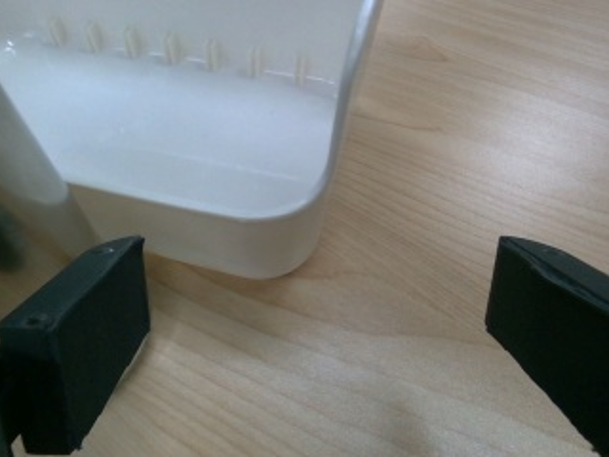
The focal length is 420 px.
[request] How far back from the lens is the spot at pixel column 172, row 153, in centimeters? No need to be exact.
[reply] 20 cm.
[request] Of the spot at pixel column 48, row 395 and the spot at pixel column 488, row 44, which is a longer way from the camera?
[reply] The spot at pixel column 488, row 44.
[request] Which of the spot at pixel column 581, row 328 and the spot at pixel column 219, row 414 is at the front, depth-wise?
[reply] The spot at pixel column 581, row 328.
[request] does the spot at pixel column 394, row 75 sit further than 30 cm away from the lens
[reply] No.
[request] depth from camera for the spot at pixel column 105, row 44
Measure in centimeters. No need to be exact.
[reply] 24 cm.
